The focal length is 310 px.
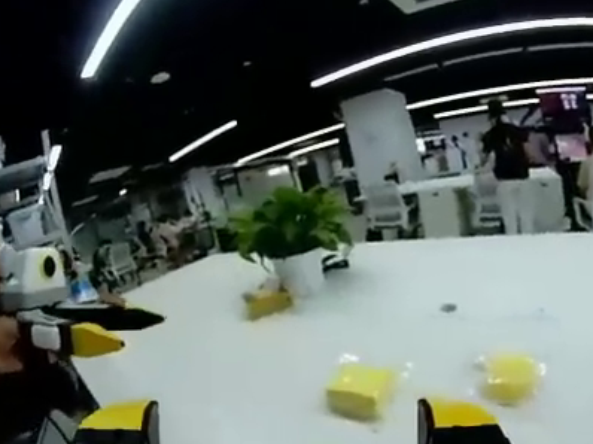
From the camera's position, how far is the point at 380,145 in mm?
5574

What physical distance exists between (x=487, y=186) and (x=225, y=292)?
2653mm

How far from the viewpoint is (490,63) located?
4403mm

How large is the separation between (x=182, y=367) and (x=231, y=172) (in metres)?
5.216

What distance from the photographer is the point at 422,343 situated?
514 mm

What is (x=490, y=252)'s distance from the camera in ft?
2.842

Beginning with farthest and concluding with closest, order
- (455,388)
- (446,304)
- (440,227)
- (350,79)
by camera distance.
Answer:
1. (350,79)
2. (440,227)
3. (446,304)
4. (455,388)

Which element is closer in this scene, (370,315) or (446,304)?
(446,304)

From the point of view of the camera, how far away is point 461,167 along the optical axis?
4976mm

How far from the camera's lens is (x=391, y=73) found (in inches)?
199.95

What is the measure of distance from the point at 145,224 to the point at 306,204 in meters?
5.316

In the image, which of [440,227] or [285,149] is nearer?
[440,227]

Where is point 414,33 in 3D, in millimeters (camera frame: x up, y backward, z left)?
(2499, -3363, -1521)

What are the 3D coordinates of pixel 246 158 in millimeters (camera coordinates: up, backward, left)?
(1159, -5593, 890)

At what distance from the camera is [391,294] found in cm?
77.2

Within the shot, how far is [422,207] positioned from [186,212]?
4.105 metres

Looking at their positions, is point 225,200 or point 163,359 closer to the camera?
point 163,359

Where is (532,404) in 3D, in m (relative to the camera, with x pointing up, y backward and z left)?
(-0.224, -0.274, -0.318)

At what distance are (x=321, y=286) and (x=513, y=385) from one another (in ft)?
2.239

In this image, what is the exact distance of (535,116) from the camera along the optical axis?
4545mm

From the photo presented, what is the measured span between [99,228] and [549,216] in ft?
21.886

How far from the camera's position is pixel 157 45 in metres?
2.686

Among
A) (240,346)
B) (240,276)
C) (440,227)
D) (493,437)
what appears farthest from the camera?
(440,227)
